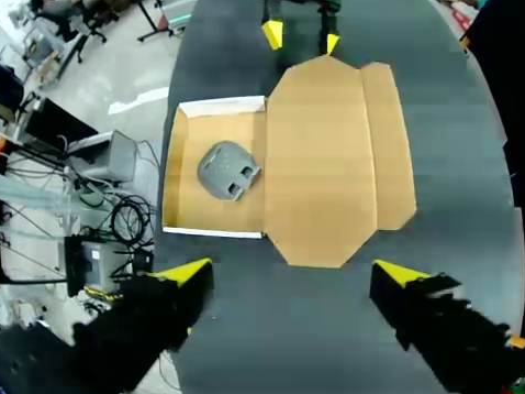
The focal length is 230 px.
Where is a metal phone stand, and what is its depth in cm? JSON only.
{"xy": [227, 170], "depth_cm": 32.2}
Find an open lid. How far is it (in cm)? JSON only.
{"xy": [334, 159], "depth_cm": 25.0}
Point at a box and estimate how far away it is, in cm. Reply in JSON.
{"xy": [187, 196], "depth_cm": 33.3}
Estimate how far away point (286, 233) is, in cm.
26.1
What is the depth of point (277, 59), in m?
0.394
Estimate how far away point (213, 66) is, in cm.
39.6
